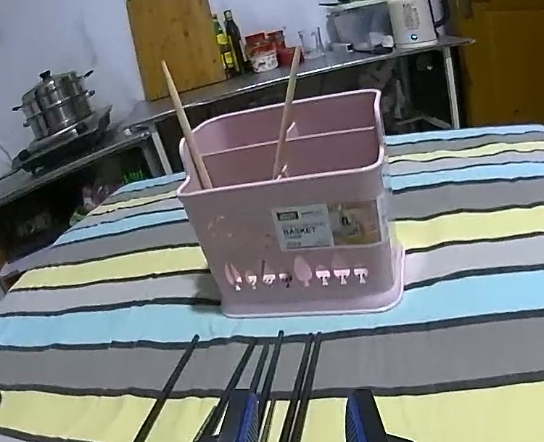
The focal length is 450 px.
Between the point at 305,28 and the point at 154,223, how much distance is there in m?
1.403

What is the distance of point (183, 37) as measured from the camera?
157.8 centimetres

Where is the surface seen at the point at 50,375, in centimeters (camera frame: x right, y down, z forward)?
(-19.8, 12.8, 34.3)

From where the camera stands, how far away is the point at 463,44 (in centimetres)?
133.6

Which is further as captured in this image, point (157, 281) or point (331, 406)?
point (157, 281)

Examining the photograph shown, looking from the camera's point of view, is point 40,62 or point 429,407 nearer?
point 429,407

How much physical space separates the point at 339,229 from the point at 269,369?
0.341ft

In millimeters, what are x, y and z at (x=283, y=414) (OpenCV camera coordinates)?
(6, 115, 249)

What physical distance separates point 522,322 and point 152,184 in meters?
0.651

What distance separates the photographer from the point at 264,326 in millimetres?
327

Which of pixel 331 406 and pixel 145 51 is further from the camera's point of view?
pixel 145 51

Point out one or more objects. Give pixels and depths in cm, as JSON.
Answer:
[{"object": "basket", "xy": [292, 224], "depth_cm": 29.8}]

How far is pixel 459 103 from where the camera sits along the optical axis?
1516mm

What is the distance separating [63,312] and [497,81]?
65.54 inches

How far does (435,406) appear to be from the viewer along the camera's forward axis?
0.730ft

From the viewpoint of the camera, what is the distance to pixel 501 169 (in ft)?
1.461

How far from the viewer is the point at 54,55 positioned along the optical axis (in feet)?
5.124

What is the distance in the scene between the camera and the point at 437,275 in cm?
32.2
